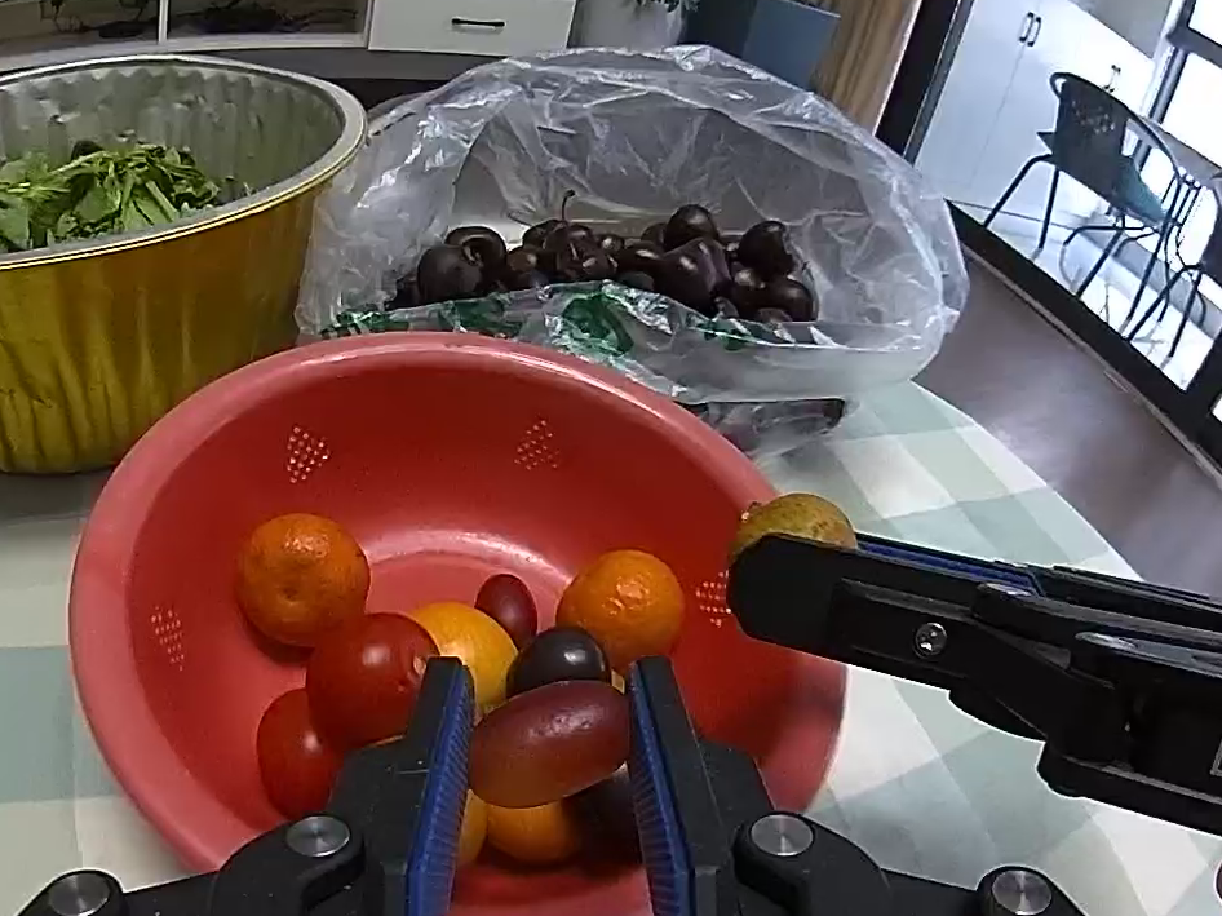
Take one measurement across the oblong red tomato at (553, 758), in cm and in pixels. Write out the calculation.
Physical size ≈ 1.7 cm
Endpoints: (528, 691), (568, 795)
Size in pixels = √((568 − 528)² + (795 − 691)²) = 111 px
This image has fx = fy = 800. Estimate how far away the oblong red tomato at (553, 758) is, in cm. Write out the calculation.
Distance = focal length × physical size / size in pixels = 800 × 1.7 / 111 = 12.3 cm
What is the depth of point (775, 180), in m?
0.362
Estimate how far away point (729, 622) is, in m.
0.231
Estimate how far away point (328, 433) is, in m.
0.249
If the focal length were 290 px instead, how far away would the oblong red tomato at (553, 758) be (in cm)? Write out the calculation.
Distance = focal length × physical size / size in pixels = 290 × 1.7 / 111 = 4.4 cm
